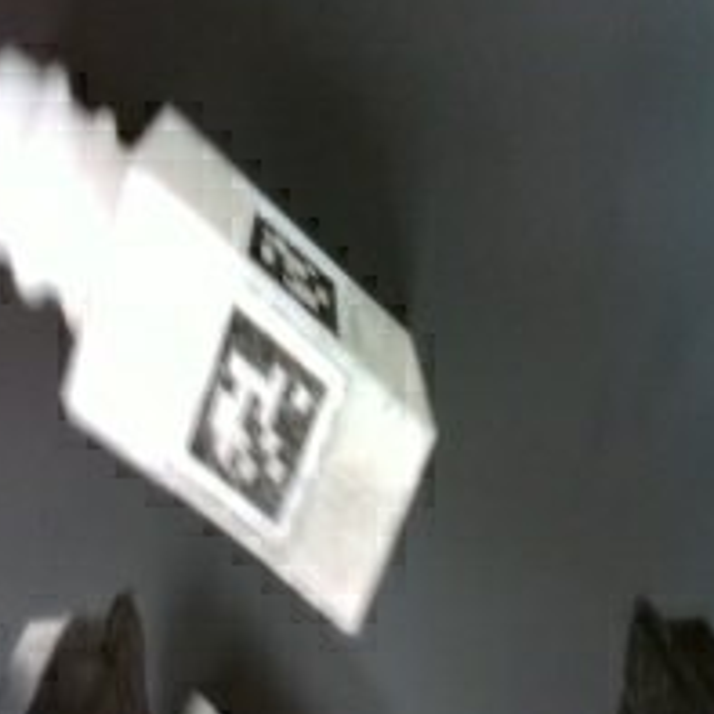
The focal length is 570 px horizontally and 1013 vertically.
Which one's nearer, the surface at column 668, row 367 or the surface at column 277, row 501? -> The surface at column 277, row 501.
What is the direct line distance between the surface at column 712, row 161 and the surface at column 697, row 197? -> Around 0.005 m.
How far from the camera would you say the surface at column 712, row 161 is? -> Around 0.135 m.
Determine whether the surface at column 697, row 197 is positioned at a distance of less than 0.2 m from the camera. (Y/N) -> Y.
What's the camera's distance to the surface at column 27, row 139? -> Around 0.101 m.
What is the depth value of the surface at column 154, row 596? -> Around 0.150 m.
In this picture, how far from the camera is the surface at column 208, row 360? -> Around 0.104 m.
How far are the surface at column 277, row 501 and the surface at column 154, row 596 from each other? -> Around 0.057 m.
